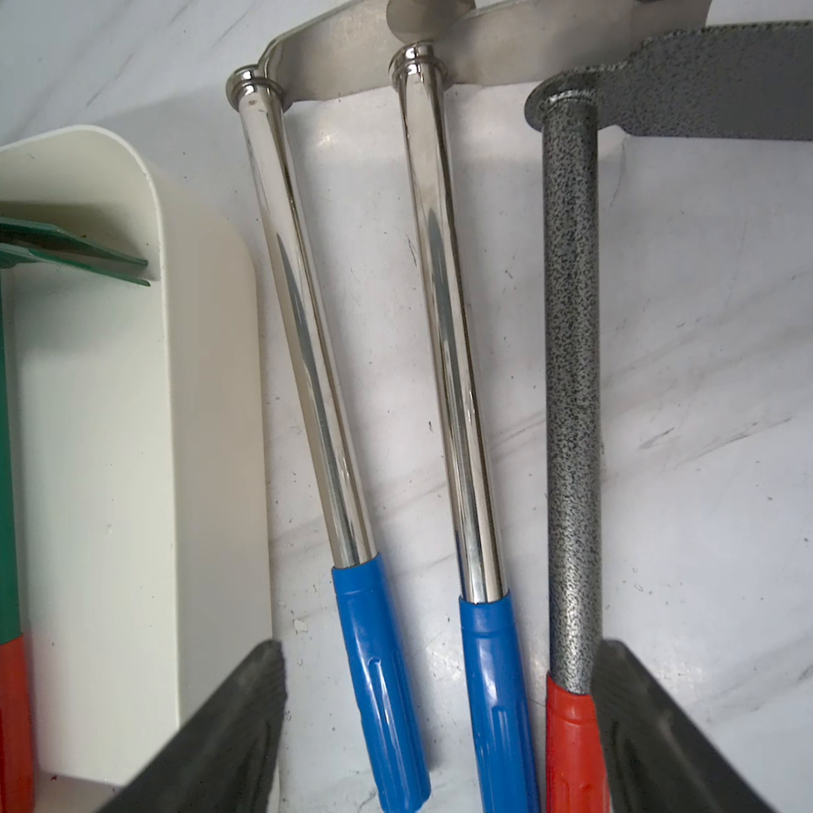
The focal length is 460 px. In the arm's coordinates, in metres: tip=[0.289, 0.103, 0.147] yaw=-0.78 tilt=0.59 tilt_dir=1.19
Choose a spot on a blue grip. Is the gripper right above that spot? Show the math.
Blue grip: pixel (379, 675)
Where the gripper would land: (512, 538)
Error right in the image ≈ -0.062 m
Error up in the image ≈ -0.061 m
Image right, in the arm's axes = (cos(yaw), sin(yaw)) = (cos(-0.78), sin(-0.78)) = (0.711, -0.703)
Image up, in the arm's axes = (-sin(yaw), cos(yaw)) = (0.703, 0.711)
Move = error right × image right + error up × image up = -0.062 × (0.711, -0.703) + (-0.061) × (0.703, 0.711) = (-0.087, 0.000) m
Target = tip + move = (0.289, 0.103) + (-0.087, 0.000) = (0.202, 0.103) m
Distance to move = √((-0.087)² + 0.000²) = 0.087 m
Lined up (within 0.02 m)? 0.087 ≥ 0.02, so no
